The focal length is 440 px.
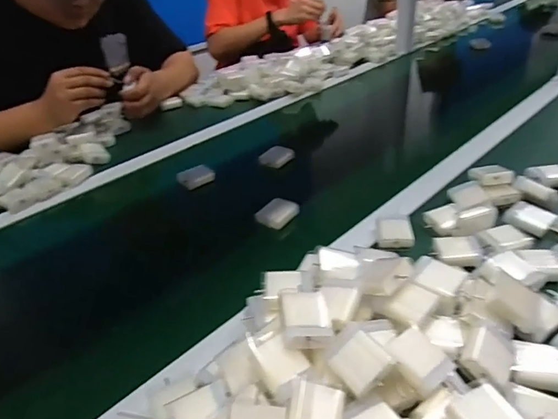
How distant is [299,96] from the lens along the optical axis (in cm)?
102.9

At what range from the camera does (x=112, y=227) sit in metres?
0.720

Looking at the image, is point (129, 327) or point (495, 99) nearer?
point (129, 327)

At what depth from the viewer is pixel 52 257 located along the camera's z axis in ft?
2.104

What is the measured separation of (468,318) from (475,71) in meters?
2.524

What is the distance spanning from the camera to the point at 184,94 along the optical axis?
105.3 centimetres

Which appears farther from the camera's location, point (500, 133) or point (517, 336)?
point (500, 133)

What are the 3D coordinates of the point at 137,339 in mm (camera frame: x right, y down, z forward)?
(-228, 209, 699)

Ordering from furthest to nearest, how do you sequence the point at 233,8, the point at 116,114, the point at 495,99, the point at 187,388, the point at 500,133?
1. the point at 495,99
2. the point at 233,8
3. the point at 116,114
4. the point at 500,133
5. the point at 187,388

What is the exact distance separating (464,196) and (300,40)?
55.87 inches

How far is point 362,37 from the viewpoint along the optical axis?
1273 mm

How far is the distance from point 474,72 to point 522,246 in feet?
7.801

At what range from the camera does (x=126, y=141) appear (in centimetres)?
86.3

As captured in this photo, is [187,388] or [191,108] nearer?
[187,388]

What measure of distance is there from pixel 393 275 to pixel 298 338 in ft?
0.348

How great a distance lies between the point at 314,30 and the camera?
1.592m

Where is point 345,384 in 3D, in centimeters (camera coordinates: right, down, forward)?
(5.2, 13.8, 34.4)

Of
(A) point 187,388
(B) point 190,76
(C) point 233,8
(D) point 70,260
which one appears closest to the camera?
(A) point 187,388

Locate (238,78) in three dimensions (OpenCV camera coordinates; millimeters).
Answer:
(-97, -316, 1057)

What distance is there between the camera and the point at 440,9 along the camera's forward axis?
148.0 cm

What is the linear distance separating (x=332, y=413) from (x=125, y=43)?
1.020 meters

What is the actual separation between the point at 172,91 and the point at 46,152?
34.4 centimetres

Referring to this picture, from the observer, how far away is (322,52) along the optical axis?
47.17 inches
